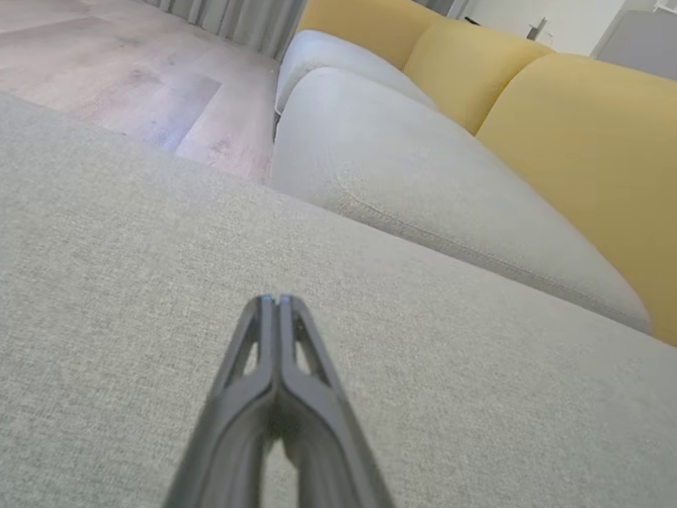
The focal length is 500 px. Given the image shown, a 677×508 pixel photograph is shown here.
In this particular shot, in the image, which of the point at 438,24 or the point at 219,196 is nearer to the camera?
the point at 219,196

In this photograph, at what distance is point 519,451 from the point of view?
0.836 feet

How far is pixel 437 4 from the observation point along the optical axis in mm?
3395

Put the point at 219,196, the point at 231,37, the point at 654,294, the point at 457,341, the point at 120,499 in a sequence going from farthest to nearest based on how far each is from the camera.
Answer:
the point at 231,37 → the point at 654,294 → the point at 219,196 → the point at 457,341 → the point at 120,499

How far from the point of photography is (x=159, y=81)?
6.071 ft

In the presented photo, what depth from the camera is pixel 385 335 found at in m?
0.287

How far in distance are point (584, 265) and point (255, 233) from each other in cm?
63.5

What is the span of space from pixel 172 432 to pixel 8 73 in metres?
1.537

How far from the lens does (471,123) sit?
1.778m

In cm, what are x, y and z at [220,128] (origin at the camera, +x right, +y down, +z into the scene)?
(-41.5, -44.1, 171.2)

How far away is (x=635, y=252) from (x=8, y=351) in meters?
1.012

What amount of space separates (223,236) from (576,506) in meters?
0.233

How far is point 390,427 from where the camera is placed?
226mm

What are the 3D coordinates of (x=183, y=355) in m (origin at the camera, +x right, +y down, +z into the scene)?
(-0.066, 0.044, 0.205)

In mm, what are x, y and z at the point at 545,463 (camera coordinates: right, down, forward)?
(103, 105, 257)

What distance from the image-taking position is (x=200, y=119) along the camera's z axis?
1.689 meters

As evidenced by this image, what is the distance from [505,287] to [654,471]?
0.190 metres

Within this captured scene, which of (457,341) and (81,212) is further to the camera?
(457,341)

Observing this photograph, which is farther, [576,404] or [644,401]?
[644,401]

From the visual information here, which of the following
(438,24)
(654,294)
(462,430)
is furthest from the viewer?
(438,24)

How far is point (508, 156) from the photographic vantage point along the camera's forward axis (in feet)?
4.858

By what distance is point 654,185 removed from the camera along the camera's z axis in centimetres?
97.3

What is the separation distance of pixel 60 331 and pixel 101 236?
0.246ft
